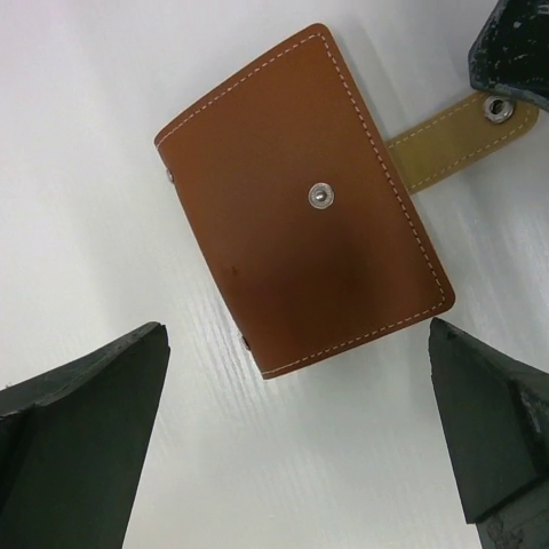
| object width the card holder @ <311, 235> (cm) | 7.6 |
